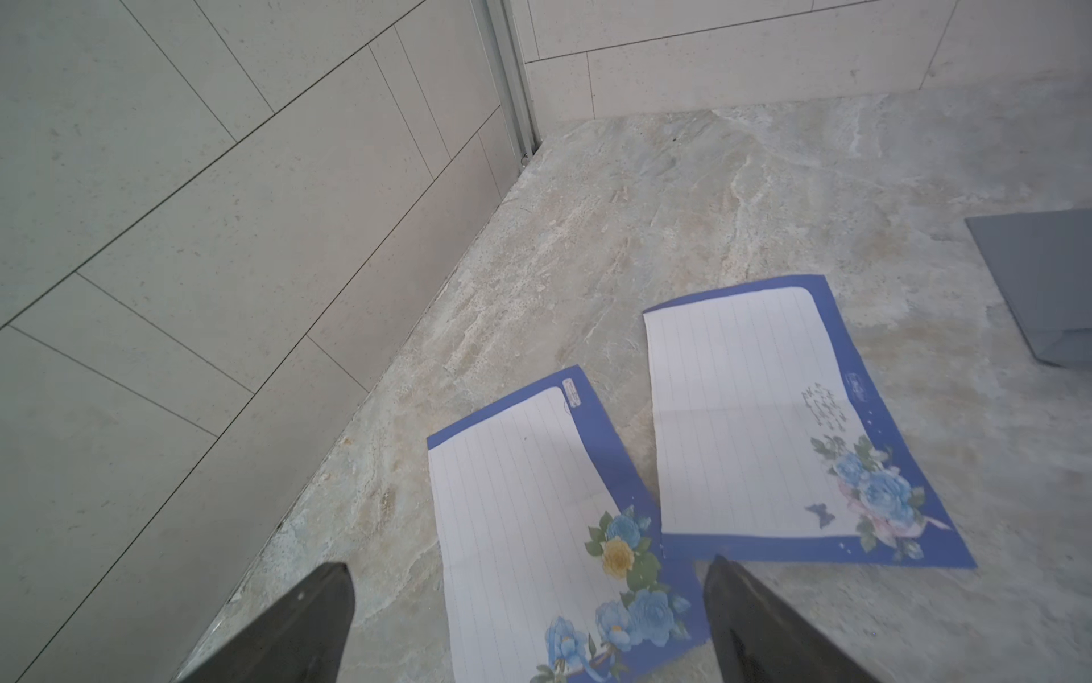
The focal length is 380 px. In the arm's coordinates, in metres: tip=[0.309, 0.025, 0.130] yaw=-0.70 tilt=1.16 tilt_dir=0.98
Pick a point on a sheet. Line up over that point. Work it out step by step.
Sheet: pixel (790, 475)
Where the gripper would land: (591, 626)
Error right in the picture: about 0.108 m
Error up in the picture: about 0.057 m
Picture right, in the arm's axes = (cos(yaw), sin(yaw)) = (cos(-0.70), sin(-0.70)) = (0.765, -0.644)
Picture up, in the arm's axes = (-sin(yaw), cos(yaw)) = (0.644, 0.765)
Move = error right * picture right + error up * picture up = 0.108 * (0.765, -0.644) + 0.057 * (0.644, 0.765) = (0.119, -0.026) m
Goal = tip + move = (0.309, 0.025) + (0.119, -0.026) = (0.428, -0.001) m
Distance to move = sqrt(0.119^2 + (-0.026)^2) = 0.122 m
Lined up before moving (within 0.02 m)? 0.122 >= 0.02, so no
